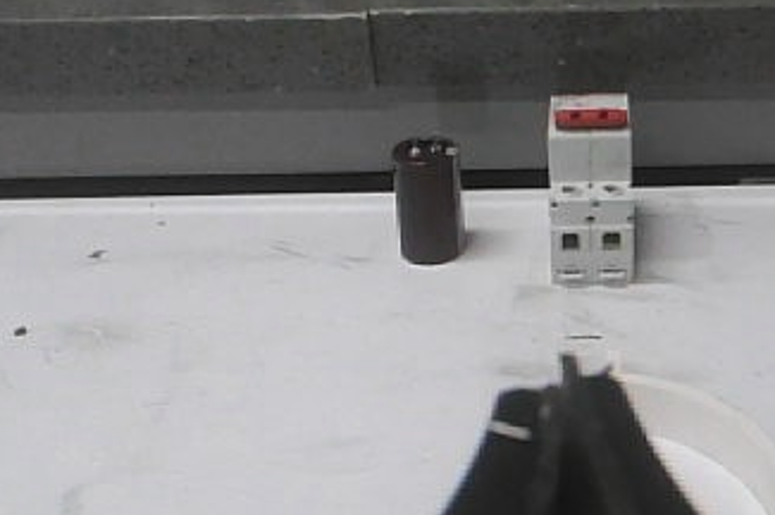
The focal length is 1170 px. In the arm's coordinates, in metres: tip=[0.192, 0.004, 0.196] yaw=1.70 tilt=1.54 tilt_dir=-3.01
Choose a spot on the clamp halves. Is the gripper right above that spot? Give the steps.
Clamp halves: pixel (730, 475)
Where the gripper would land: below the image
Offset right in the image: about 0.046 m
Offset up in the image: about 0.230 m
Image right, in the arm's axes = (cos(yaw), sin(yaw)) = (cos(1.70), sin(1.70)) = (-0.129, 0.992)
Image up, in the arm's axes = (-sin(yaw), cos(yaw)) = (-0.992, -0.129)
Move = offset right * image right + offset up * image up = 0.046 * (-0.129, 0.992) + 0.230 * (-0.992, -0.129) = (-0.234, 0.016) m
Target = tip + move = (0.192, 0.004) + (-0.234, 0.016) = (-0.042, 0.020) m
Distance to move = sqrt((-0.234)^2 + 0.016^2) = 0.235 m
Lined up (within 0.02 m)? 0.235 >= 0.02, so no
